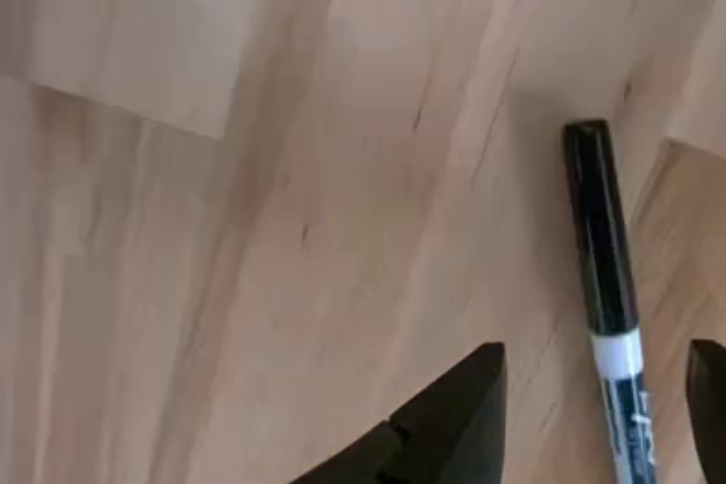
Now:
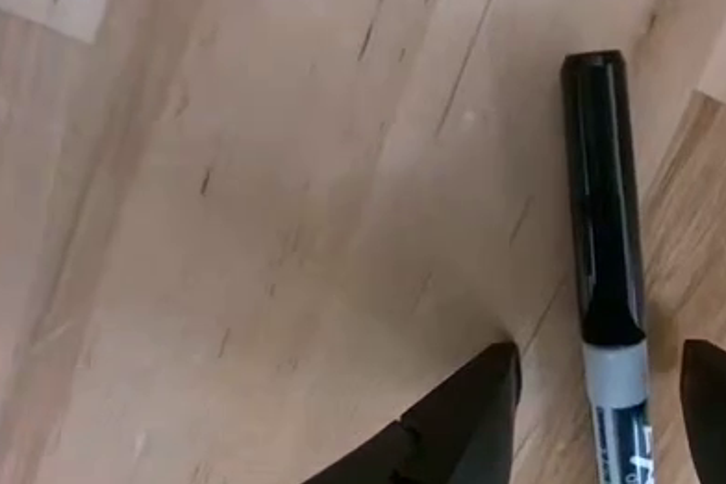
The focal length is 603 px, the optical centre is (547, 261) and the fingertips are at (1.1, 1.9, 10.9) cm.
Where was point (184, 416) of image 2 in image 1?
[295, 407]
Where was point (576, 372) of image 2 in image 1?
[587, 353]
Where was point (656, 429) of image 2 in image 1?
[651, 393]
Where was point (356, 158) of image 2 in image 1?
[413, 204]
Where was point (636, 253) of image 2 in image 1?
[626, 263]
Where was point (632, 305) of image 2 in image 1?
[626, 302]
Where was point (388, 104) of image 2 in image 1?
[435, 165]
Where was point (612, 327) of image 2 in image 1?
[612, 320]
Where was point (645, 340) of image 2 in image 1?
[638, 327]
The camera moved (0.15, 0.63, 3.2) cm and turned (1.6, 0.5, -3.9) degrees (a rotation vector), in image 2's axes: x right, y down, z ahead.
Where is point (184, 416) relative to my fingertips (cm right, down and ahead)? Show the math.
Match in image 1: (295, 407)
Lens distortion: small
Without the rotation = (295, 407) rotated by (-1.6, -0.5, 3.9) degrees = (277, 408)
Disparity in x = 277 − 184 = 93 px
Pixels from centre = 277 − 547 = -270 px
Depth = (focal length × move right − pixels from centre × move ahead) / disparity = (603 × 0.15 − (-270) × 3.2) / 93 = (90.45 − (-864)) / 93 = 954.45 / 93 = 10.3 cm
Right of the camera = (x − centre x) × depth / focal length = (184 − 547) × 10.3 / 603 = -6.2 cm
Down from the camera = (y − centre y) × depth / focal length = (416 − 261) × 10.3 / 603 = 2.6 cm
Offset = (right, down, depth) − fingertips = (-6.2, 2.6, 10.3) − (1.1, 1.9, 10.9) = (-7.3, 0.7, -0.6) cm
Between the fingers? no
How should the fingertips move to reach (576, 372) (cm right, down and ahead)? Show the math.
Match in image 1: (587, 353)
Lens distortion: small
Without the rotation = (587, 353) rotated by (-1.6, -0.5, 3.9) degrees = (575, 373)
Disparity in x = 575 − 576 = -1 px, too small to triangulate
Estimated depth ≈ 10.5 cm
Right of the camera = (x − centre x) × depth / focal length = (576 − 547) × 10.5 / 603 = 0.5 cm
Down from the camera = (y − centre y) × depth / focal length = (372 − 261) × 10.5 / 603 = 1.9 cm
Offset = (right, down, depth) − fingertips = (0.5, 1.9, 10.5) − (1.1, 1.9, 10.9) = (-0.6, 0.0, -0.4) cm
Between the fingers? yes
